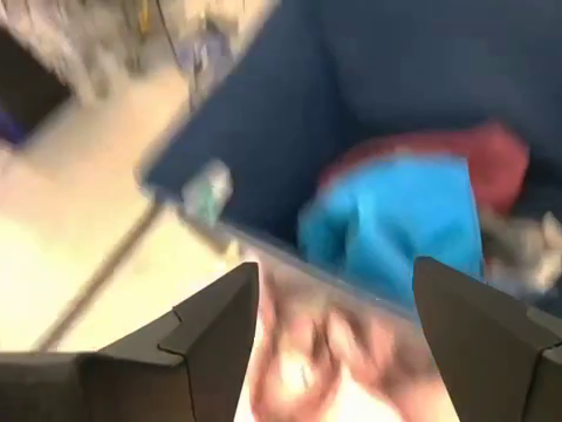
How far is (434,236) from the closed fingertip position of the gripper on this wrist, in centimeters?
25.1

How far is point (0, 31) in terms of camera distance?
1905mm

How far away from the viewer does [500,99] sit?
37.5 centimetres

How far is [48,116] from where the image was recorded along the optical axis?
2.19m

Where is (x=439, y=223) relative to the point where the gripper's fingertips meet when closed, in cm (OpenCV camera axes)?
(12.8, -0.9, 22.8)

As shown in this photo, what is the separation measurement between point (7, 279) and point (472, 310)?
78.67 inches

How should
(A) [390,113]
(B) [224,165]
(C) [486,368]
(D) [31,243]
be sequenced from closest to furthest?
(C) [486,368], (B) [224,165], (A) [390,113], (D) [31,243]

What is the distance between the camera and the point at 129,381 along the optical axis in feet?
0.14

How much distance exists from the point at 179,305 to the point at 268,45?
0.985ft

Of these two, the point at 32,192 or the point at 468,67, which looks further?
the point at 32,192

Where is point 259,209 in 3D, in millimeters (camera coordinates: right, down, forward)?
(-21, -2, 383)

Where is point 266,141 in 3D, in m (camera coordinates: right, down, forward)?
(-0.013, -0.066, 0.364)

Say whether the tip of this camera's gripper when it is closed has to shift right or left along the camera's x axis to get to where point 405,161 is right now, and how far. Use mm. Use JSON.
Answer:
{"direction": "right", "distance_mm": 109}

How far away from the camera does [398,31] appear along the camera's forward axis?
369 millimetres

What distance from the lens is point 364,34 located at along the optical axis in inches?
15.07

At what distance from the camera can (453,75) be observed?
0.38 meters

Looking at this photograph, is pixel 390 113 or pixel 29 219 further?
pixel 29 219

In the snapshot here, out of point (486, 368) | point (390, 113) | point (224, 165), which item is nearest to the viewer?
point (486, 368)

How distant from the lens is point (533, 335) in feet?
0.20

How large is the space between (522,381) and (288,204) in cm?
36.7

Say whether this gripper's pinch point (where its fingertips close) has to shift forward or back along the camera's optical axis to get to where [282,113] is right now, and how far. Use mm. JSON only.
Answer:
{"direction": "forward", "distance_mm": 263}

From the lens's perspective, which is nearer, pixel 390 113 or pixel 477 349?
pixel 477 349

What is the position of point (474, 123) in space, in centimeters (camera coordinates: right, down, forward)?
(21.6, -9.7, 40.9)

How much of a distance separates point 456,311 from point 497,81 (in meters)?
0.37

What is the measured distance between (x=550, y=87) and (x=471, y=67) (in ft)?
0.24

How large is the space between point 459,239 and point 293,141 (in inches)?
7.49

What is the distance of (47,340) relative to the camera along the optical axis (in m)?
1.46
